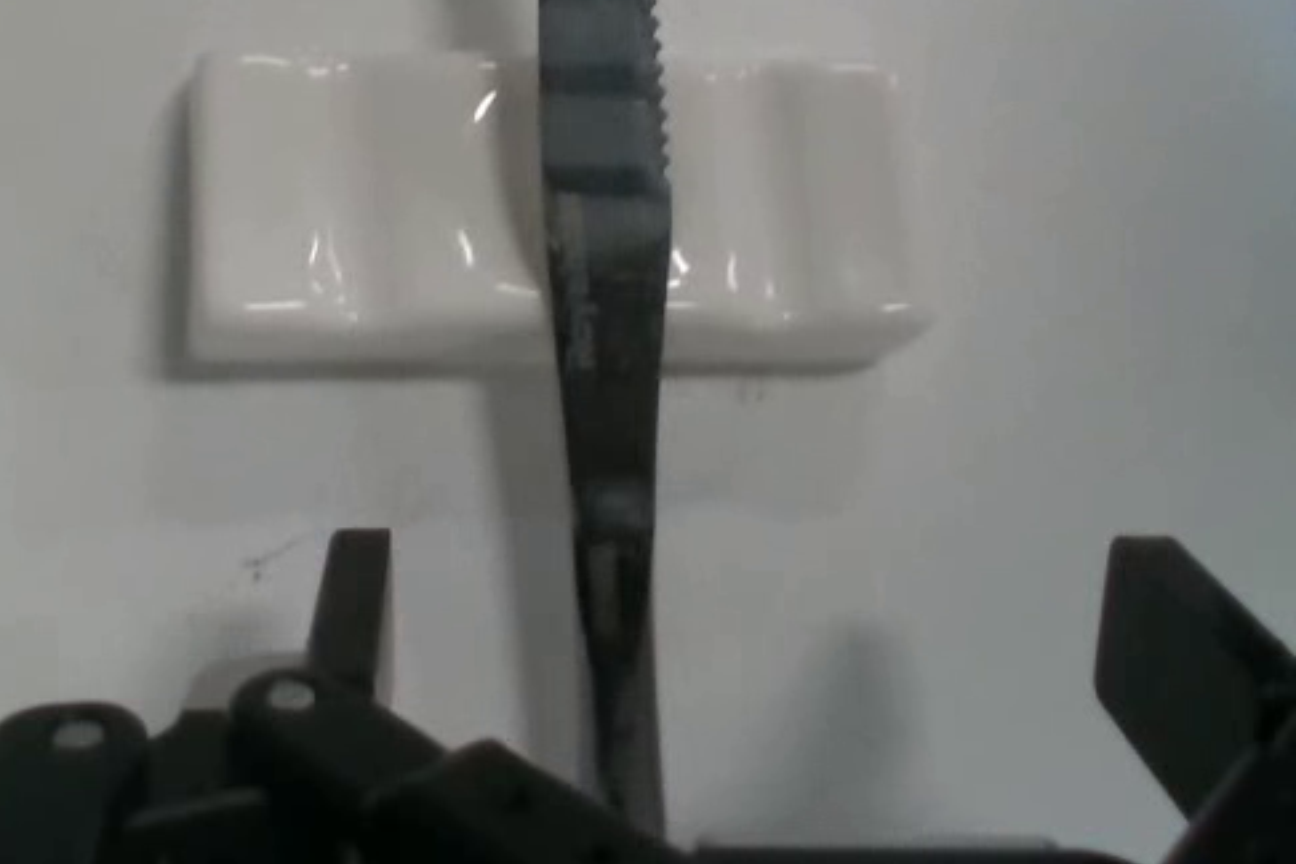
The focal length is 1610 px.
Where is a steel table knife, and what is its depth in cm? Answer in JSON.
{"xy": [598, 54], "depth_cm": 21.5}
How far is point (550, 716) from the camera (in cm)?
22.7
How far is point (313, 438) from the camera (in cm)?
22.9
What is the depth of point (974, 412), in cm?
24.2
